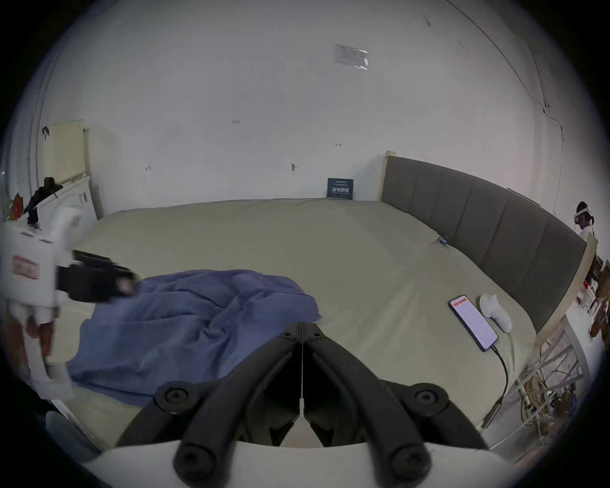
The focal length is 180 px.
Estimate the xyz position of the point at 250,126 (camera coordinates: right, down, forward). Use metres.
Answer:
(-0.310, -0.672, 0.855)

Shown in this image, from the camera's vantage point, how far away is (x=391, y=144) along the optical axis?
1.013 meters

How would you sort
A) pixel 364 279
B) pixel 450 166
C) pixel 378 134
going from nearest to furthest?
pixel 364 279, pixel 378 134, pixel 450 166

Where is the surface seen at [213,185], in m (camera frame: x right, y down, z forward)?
(-0.566, -0.361, 0.981)

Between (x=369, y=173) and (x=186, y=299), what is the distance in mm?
1196

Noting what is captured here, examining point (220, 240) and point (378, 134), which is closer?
point (220, 240)

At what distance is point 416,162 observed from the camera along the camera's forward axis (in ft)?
2.463

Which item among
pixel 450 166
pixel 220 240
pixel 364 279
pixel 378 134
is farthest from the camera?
pixel 450 166

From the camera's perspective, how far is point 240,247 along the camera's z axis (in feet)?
1.750

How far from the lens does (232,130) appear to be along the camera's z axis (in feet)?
2.772

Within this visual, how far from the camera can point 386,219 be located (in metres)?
0.761

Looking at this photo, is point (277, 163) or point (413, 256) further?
point (277, 163)

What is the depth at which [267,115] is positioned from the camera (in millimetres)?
838

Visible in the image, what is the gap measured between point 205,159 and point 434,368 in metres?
1.293

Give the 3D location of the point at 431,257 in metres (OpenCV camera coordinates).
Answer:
(0.413, 0.041, 0.494)

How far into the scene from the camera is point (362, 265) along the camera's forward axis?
477 millimetres

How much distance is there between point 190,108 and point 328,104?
2.713ft

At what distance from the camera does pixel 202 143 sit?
841mm

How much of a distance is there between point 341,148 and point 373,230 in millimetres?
637

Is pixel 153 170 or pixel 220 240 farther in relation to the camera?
pixel 153 170

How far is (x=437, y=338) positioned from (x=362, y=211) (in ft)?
2.246

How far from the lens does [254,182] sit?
1025mm

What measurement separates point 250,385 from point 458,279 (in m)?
0.588
